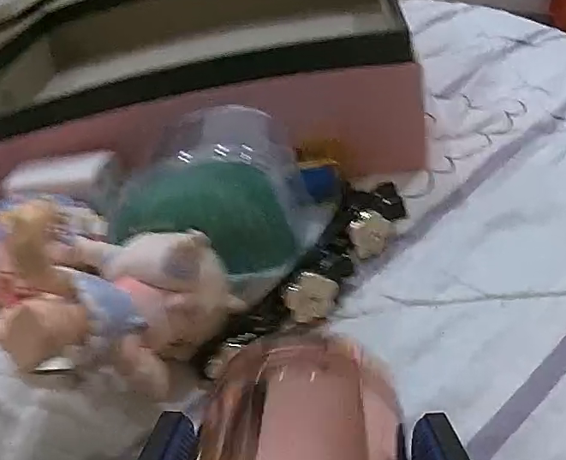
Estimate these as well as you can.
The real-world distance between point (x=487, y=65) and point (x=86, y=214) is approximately 0.218 meters.
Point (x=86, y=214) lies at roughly 0.188 meters from the camera.
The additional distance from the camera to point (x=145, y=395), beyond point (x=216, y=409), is 0.026 meters.
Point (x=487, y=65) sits 0.267 meters from the camera.
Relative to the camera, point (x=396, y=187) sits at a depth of 0.200 meters.
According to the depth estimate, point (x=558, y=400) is 0.118 meters from the camera.
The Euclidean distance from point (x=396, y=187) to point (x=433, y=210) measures 0.020 meters.
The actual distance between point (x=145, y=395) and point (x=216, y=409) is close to 0.035 meters.
